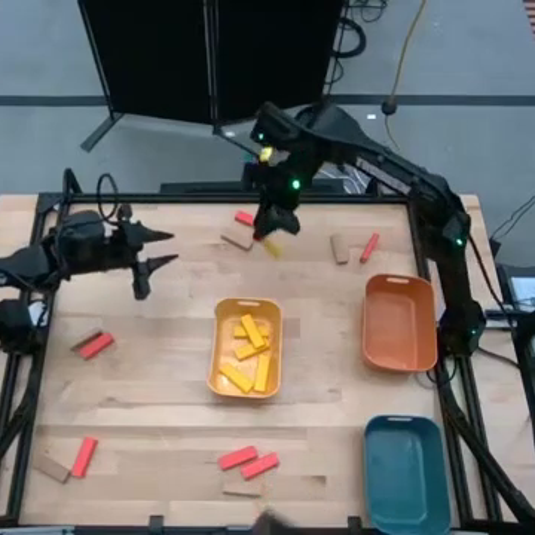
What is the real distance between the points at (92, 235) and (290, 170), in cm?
34.5
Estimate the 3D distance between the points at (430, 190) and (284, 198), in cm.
23.5
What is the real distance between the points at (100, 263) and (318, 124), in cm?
44.6
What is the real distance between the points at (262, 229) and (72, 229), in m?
0.329
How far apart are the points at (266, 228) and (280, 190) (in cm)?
7.7
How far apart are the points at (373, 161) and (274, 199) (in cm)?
19.2
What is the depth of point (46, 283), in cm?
80.7
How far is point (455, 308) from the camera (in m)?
0.876
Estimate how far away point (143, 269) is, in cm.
87.5
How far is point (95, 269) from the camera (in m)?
0.859
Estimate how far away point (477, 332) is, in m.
0.948
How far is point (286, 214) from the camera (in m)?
0.774
